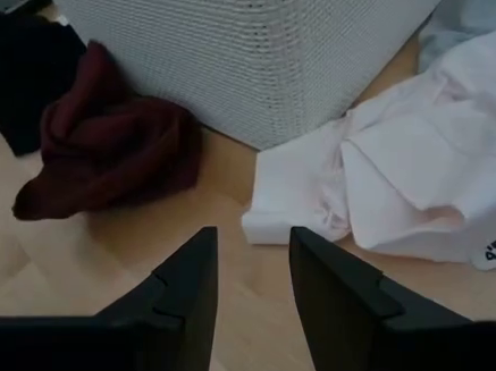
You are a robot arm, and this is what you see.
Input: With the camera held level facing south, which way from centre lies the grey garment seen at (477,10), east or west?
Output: west
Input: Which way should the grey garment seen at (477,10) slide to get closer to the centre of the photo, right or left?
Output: left
